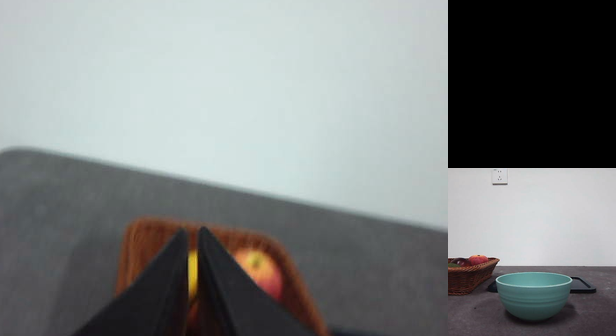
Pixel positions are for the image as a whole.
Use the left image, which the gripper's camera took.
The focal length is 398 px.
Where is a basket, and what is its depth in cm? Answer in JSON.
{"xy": [143, 253], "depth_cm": 45.2}
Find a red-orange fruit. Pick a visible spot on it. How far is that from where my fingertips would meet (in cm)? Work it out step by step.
Where the fingertips would meet: at (196, 239), depth ≈ 12.3 cm
Red-orange fruit: at (261, 273), depth ≈ 40.2 cm
Forward = object depth − fingertip depth = 40.2 − 12.3 = 27.9 cm
Right of the fingertips ≈ 6.8 cm
Down from the fingertips ≈ 10.1 cm
Total distance = √(forward² + right² + down²) = √(27.9² + 6.8² + 10.1²) = 30.4 cm
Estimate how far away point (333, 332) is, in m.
0.453
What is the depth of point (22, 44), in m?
0.687
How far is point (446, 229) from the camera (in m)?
0.835
